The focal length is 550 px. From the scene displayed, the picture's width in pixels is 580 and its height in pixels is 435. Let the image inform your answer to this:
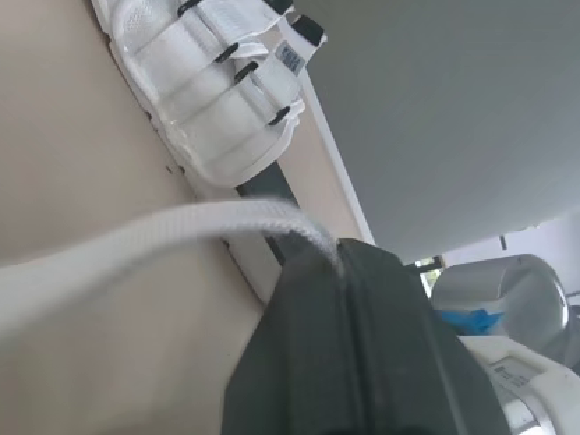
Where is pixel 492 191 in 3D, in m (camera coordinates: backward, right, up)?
(-0.868, 0.320, 0.040)

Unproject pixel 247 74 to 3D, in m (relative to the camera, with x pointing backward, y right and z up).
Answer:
(-0.278, -0.021, 0.071)

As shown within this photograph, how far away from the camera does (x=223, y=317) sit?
0.282 metres

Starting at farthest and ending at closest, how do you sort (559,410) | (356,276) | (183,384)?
(183,384) → (559,410) → (356,276)

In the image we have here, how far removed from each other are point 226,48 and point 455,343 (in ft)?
0.762

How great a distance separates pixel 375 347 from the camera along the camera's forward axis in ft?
0.212

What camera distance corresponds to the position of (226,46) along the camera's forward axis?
0.272 metres

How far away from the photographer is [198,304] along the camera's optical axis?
0.262 m

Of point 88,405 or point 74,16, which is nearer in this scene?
point 88,405

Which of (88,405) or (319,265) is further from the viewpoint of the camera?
(88,405)

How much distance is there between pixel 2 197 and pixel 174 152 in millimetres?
128

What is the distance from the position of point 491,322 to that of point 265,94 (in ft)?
0.514

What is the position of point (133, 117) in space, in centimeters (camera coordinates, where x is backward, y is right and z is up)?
(-27.1, -7.7, 4.9)

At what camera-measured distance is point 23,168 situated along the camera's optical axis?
185mm

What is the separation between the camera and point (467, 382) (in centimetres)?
6.4

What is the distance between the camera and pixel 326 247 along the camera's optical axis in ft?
0.283

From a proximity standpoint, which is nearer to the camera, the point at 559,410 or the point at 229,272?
the point at 559,410

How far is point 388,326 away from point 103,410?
14.1cm

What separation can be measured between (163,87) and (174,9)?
0.120 feet

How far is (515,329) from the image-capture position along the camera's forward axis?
0.264 meters

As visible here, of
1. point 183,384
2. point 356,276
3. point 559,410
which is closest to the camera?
point 356,276

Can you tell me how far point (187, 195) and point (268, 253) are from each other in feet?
0.177

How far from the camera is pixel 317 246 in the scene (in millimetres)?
87
